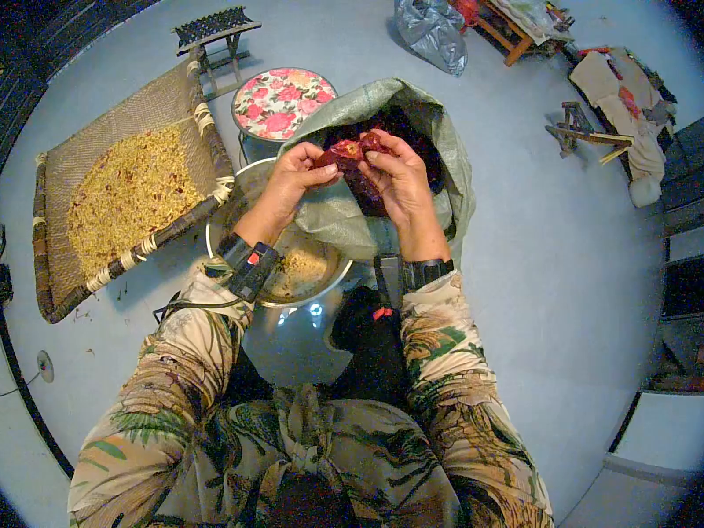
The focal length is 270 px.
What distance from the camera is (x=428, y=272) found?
331 mm

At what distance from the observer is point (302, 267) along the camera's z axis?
81.6 centimetres

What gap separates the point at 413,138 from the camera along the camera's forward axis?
500 mm

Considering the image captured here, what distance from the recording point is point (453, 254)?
812mm

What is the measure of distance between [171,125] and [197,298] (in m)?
0.492

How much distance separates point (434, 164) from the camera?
533 mm

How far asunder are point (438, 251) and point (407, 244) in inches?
1.61

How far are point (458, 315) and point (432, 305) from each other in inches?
1.48

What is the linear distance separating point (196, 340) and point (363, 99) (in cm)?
44.9

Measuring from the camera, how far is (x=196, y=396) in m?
0.224

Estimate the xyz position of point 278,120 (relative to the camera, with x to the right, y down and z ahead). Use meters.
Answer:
(-0.181, -0.356, 0.588)

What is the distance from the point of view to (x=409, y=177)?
1.029 ft

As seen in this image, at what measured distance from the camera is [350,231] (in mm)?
453

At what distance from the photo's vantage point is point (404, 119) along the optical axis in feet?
1.531

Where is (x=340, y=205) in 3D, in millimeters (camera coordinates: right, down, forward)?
(-22, -109, 501)

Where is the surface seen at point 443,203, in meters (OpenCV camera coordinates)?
(0.201, -0.132, 0.563)
